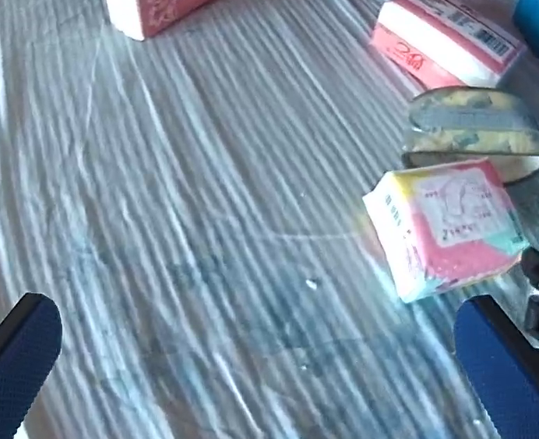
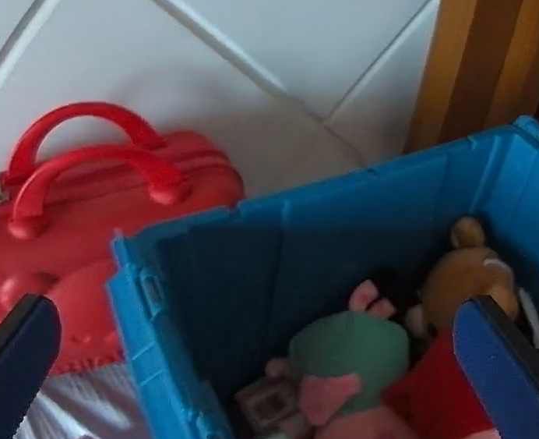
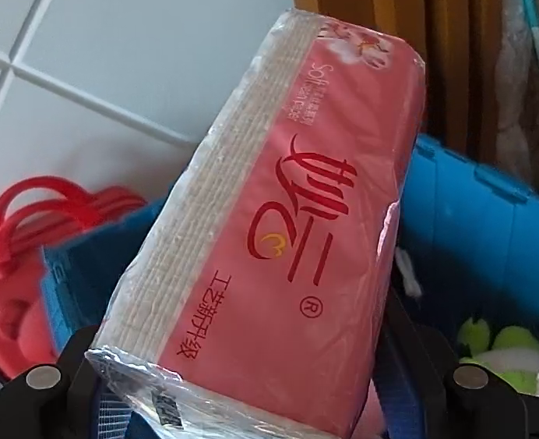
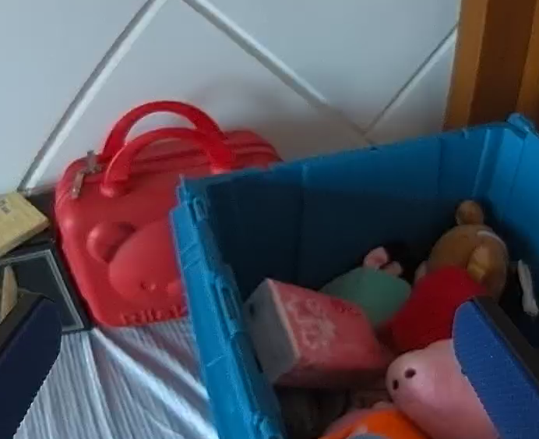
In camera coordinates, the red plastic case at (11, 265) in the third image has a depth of 0.54 metres.
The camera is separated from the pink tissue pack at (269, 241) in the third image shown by 0.09 metres.
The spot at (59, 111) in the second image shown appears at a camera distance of 0.41 metres.
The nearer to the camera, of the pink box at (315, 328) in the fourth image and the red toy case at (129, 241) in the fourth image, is the pink box.
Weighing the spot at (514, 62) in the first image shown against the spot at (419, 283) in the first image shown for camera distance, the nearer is the spot at (419, 283) in the first image shown.
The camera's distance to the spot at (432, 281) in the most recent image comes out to 0.44 metres.
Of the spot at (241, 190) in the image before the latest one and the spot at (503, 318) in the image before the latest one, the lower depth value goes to the spot at (241, 190) in the image before the latest one.
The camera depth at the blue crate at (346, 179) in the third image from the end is 0.38 metres.
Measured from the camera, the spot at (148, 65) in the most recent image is 0.61 metres away.
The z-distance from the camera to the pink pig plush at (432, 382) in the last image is 0.30 metres.
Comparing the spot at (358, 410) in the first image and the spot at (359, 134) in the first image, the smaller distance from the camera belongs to the spot at (358, 410) in the first image.
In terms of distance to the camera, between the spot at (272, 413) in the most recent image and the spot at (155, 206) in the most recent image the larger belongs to the spot at (155, 206) in the most recent image.
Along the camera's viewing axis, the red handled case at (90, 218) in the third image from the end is 0.41 metres out.
